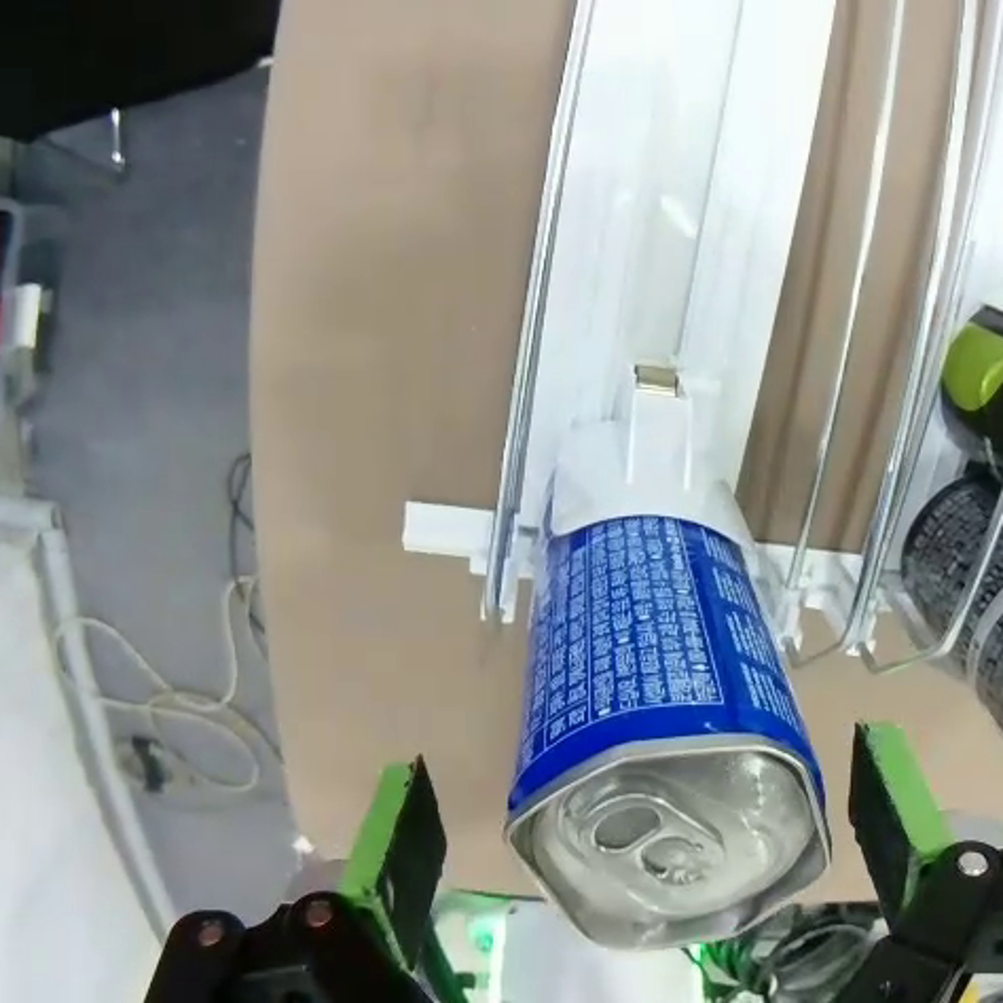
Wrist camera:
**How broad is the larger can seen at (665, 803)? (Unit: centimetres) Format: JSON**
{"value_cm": 4.5}

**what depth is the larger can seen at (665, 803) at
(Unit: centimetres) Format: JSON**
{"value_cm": 10.7}

